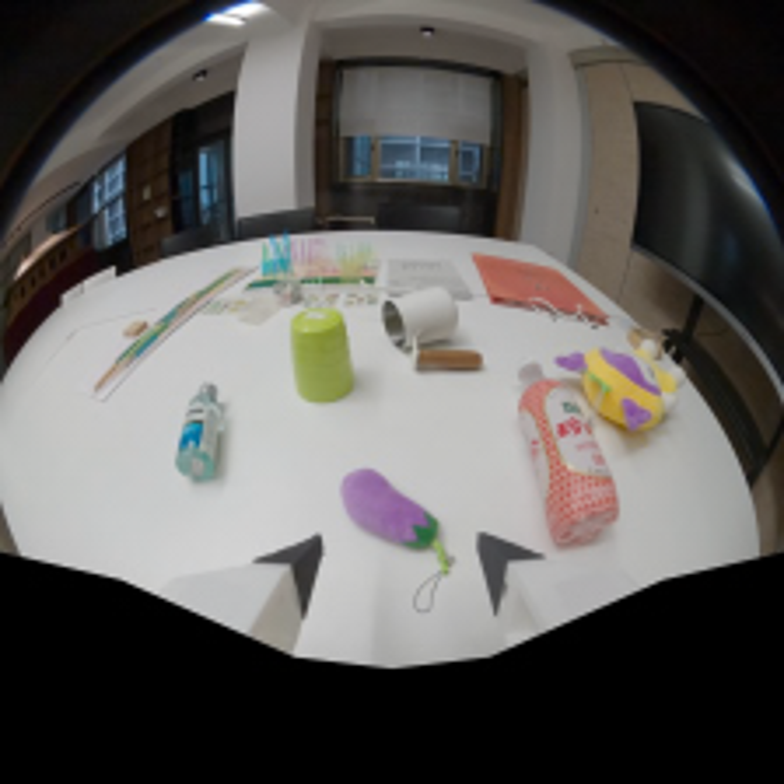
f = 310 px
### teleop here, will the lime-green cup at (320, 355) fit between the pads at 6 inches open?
yes

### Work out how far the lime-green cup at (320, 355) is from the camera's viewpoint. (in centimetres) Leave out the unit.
30.9

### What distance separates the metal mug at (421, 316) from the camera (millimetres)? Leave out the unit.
385

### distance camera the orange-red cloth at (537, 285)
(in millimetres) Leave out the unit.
669

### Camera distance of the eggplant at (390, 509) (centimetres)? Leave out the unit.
21.1

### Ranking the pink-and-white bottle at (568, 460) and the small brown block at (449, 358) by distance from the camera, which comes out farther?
small brown block

